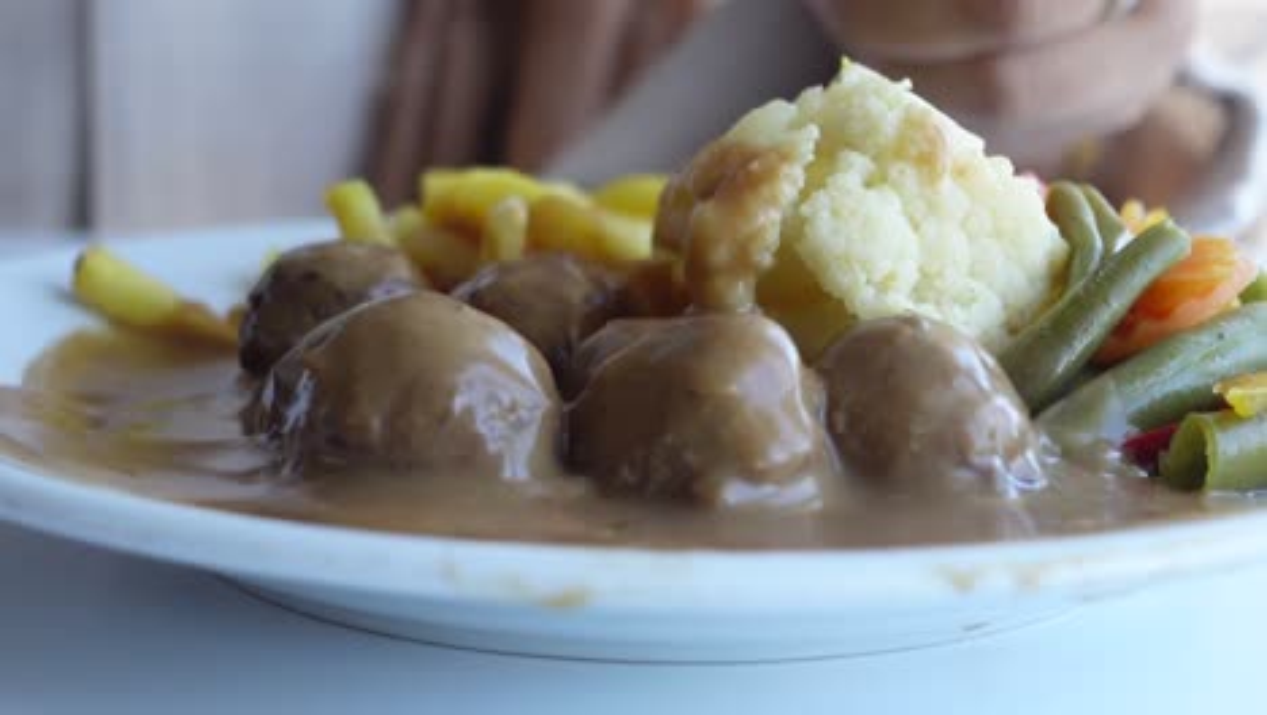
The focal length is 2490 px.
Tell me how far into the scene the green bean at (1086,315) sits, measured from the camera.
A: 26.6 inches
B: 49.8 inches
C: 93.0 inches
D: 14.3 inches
D: 14.3 inches
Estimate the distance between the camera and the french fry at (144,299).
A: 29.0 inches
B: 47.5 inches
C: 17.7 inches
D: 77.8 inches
C: 17.7 inches
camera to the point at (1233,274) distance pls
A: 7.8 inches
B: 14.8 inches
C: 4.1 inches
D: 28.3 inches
B: 14.8 inches
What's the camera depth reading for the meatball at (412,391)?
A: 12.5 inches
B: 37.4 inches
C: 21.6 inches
A: 12.5 inches
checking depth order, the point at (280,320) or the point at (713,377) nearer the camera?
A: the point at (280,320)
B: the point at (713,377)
B: the point at (713,377)
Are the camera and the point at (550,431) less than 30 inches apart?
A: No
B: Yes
B: Yes
